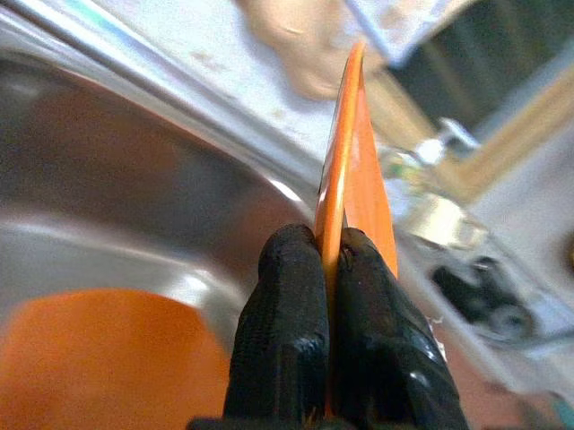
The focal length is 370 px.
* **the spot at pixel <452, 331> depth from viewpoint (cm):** 44
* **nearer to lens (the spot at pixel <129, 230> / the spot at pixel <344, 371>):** spot at pixel <344, 371>
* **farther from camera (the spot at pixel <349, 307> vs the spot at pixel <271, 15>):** spot at pixel <271, 15>
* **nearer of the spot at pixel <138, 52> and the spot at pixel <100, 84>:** spot at pixel <100, 84>
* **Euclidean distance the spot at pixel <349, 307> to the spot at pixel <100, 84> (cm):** 28
